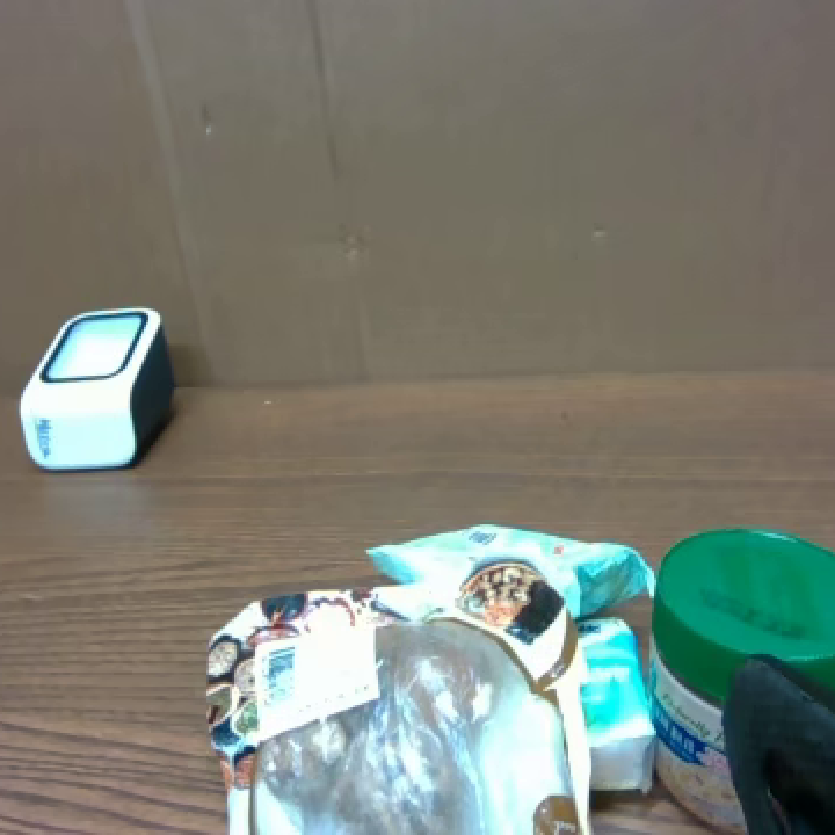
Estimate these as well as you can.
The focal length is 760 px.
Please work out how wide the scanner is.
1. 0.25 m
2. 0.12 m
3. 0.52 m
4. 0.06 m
2
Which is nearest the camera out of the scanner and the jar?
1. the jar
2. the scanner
1
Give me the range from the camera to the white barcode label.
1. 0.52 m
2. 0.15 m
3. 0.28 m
3
